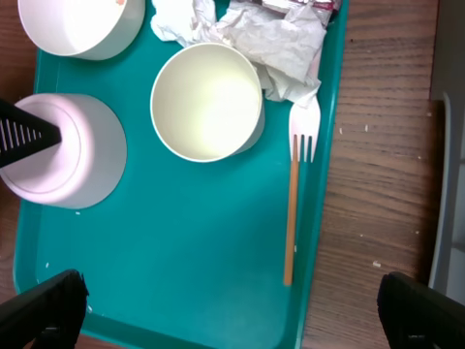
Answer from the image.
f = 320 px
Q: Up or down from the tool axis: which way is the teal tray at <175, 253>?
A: Shift down.
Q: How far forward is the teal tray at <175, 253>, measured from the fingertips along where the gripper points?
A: That'd be 0.168 m.
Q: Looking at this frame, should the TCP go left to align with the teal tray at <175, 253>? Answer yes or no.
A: yes
